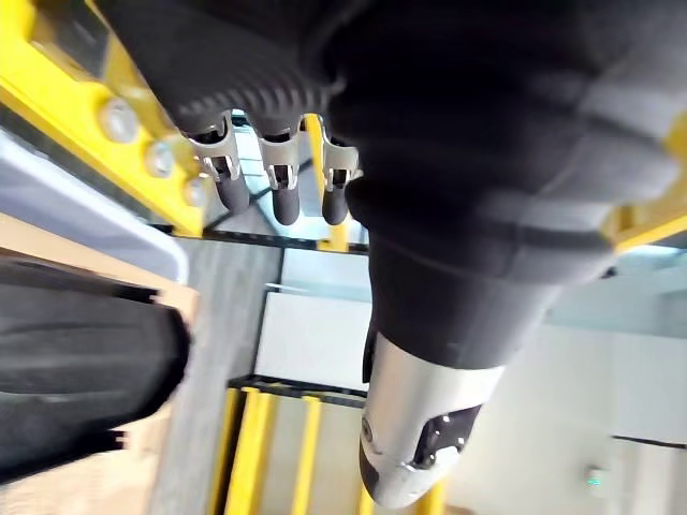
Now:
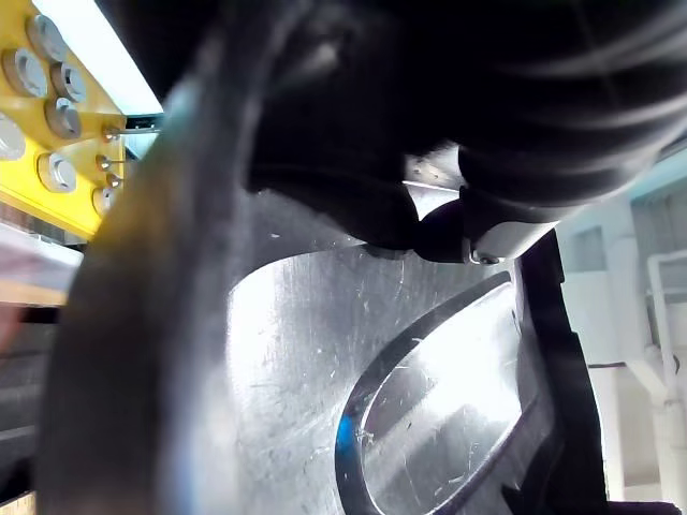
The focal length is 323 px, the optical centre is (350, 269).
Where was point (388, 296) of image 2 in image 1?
hidden
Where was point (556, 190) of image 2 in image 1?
on the gripper
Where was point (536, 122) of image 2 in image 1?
moved
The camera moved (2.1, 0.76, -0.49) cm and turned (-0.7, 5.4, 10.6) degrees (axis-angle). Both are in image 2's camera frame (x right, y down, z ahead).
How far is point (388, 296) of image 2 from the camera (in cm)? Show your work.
Match in image 1: hidden, so can't triangulate
Depth ≈ 11.4 cm
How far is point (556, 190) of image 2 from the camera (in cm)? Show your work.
Match in image 1: it moves with the camera, so can't triangulate
Depth ≈ 7.1 cm
